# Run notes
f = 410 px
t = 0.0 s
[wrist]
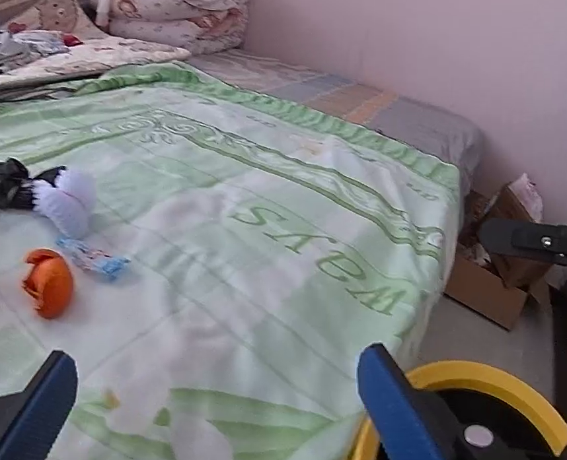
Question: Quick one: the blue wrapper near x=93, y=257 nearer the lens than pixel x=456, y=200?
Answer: yes

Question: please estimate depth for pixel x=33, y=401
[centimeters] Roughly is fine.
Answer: 8 cm

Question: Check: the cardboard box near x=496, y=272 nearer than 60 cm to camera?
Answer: no

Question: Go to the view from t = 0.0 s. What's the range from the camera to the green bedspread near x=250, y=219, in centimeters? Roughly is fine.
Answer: 49 cm

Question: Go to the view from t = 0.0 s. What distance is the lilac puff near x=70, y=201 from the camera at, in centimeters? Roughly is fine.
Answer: 36 cm

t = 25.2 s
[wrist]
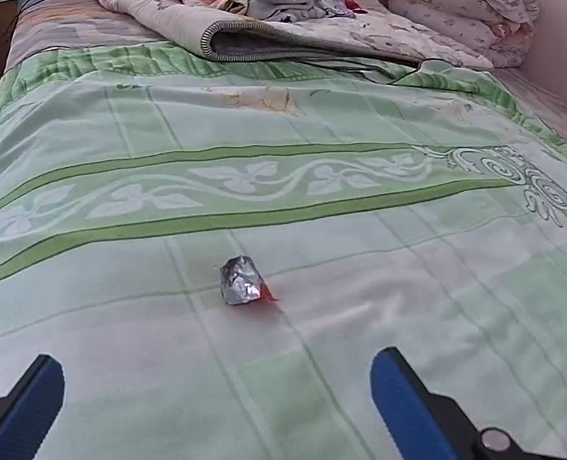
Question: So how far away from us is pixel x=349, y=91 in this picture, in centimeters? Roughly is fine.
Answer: 55 cm

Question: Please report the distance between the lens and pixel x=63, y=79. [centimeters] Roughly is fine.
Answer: 42 cm

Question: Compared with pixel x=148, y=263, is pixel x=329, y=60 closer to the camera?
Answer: no

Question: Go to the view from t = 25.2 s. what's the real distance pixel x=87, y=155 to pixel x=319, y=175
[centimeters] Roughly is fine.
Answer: 20 cm

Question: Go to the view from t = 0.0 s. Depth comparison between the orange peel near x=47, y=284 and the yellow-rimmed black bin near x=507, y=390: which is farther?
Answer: the yellow-rimmed black bin

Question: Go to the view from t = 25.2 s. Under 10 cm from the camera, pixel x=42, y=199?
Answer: no

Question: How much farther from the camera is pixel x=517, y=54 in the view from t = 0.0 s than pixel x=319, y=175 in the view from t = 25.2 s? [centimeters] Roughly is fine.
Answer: 96 cm

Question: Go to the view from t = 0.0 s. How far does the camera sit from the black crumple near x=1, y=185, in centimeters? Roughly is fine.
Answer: 38 cm

